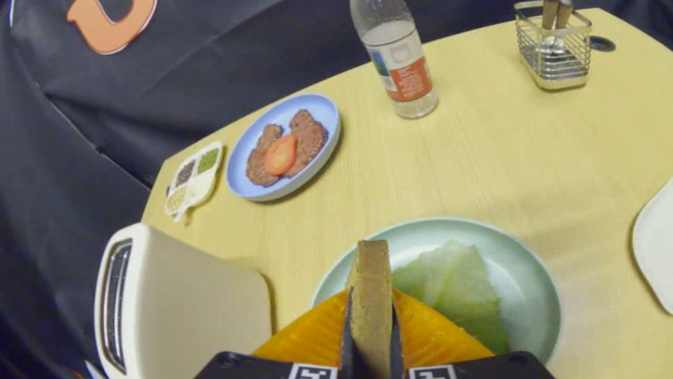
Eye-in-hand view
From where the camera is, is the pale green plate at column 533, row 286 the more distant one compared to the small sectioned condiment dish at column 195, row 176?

no

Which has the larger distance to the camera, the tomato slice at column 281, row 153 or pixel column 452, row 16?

pixel column 452, row 16

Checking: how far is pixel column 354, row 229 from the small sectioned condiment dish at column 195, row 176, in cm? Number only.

35

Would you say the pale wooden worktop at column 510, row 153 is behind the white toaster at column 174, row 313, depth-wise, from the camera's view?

yes

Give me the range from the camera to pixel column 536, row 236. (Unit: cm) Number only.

20

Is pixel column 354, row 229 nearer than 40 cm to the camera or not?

yes

